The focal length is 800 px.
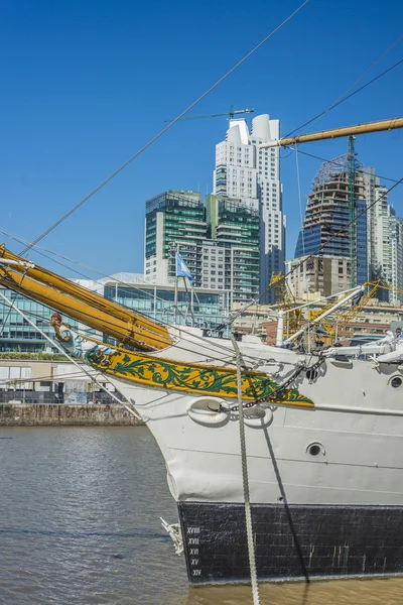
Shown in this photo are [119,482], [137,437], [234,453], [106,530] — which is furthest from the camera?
[137,437]

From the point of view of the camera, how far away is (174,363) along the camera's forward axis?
14055 millimetres

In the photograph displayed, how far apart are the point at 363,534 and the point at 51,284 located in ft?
23.7

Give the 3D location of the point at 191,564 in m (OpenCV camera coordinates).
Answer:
(-0.17, 4.58, 14.09)

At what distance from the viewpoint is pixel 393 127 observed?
74.3 feet

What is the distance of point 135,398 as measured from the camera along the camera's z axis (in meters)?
14.0

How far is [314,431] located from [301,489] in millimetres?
1073

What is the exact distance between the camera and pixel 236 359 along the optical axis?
13.8 metres

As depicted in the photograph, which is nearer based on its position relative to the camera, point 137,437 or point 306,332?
point 306,332

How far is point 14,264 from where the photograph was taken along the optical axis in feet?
43.8

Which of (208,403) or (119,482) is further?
(119,482)

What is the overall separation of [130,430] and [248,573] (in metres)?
39.8

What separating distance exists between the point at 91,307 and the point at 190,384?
7.34 feet

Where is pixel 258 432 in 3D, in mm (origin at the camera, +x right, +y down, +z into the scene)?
(993, 2257, 14023)

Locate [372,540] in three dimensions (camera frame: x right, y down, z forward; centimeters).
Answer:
(315, 439, 1481)

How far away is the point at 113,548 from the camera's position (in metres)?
17.7

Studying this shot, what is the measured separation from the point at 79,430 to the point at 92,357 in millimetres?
39722

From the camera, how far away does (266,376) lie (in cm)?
1423

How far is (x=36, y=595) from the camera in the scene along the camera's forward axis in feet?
47.1

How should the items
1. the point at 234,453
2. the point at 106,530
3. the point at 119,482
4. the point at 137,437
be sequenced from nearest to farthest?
the point at 234,453 < the point at 106,530 < the point at 119,482 < the point at 137,437

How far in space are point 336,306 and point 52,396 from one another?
146ft

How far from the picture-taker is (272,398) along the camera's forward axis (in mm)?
14086

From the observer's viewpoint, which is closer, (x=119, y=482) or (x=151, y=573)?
(x=151, y=573)
